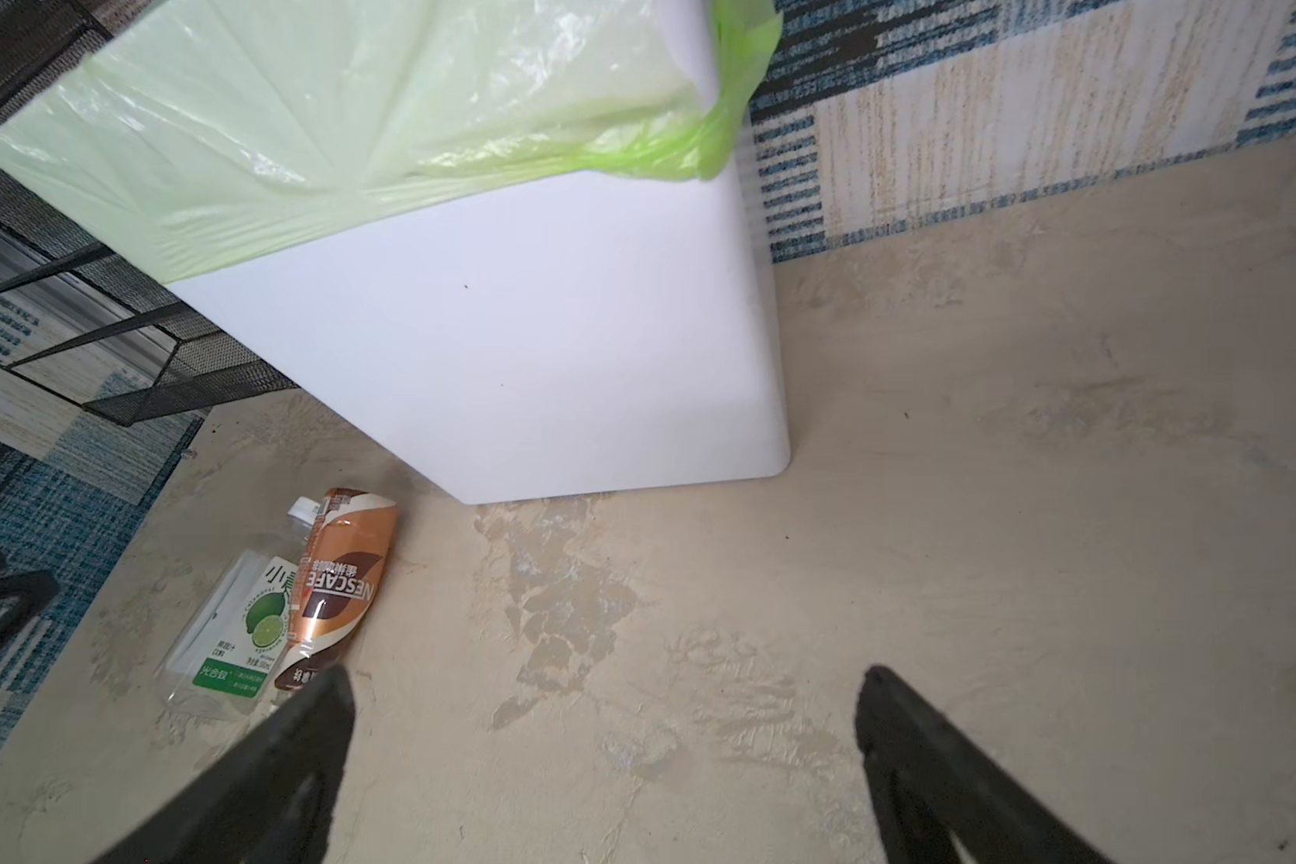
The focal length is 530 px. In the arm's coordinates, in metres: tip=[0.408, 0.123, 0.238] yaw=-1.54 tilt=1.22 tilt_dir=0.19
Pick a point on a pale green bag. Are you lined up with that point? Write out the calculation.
Pale green bag: pixel (328, 91)
Where the gripper would land if lowered straight down: (784, 823)
Error right in the picture ≈ -0.063 m
Error up in the picture ≈ 0.157 m
Picture right, in the arm's axes = (cos(yaw), sin(yaw)) = (cos(-1.54), sin(-1.54)) = (0.031, -1.000)
Picture up, in the arm's axes = (-sin(yaw), cos(yaw)) = (1.000, 0.031)
Move = error right × picture right + error up × picture up = -0.063 × (0.031, -1.000) + 0.157 × (1.000, 0.031) = (0.155, 0.068) m
Target = tip + move = (0.408, 0.123) + (0.155, 0.068) = (0.563, 0.191) m
Distance to move = √(0.155² + 0.068²) = 0.169 m
Lined up (within 0.02 m)? 0.169 ≥ 0.02, so no
